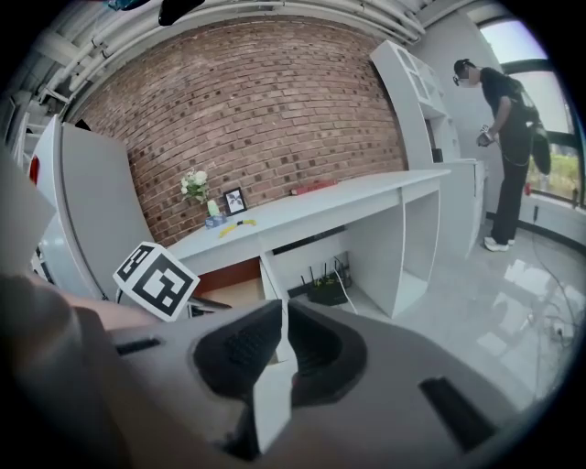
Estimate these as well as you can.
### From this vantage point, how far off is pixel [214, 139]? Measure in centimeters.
67.0cm

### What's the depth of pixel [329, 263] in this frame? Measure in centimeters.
93.8cm

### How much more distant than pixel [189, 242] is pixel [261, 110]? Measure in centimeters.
28.5cm

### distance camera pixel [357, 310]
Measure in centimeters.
73.3cm

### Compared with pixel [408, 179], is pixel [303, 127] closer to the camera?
no

